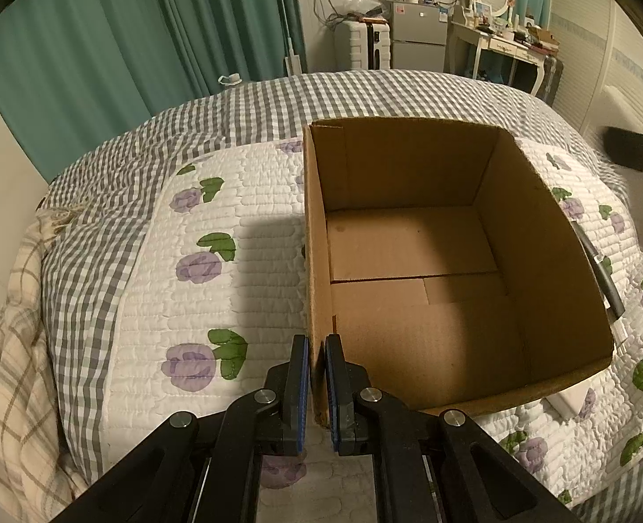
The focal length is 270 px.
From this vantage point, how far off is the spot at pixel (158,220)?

28.0 cm

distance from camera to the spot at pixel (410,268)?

23.9 cm

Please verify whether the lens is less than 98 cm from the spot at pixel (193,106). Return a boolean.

true

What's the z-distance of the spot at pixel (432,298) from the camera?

22.2 cm

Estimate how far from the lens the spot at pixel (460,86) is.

46.8 cm

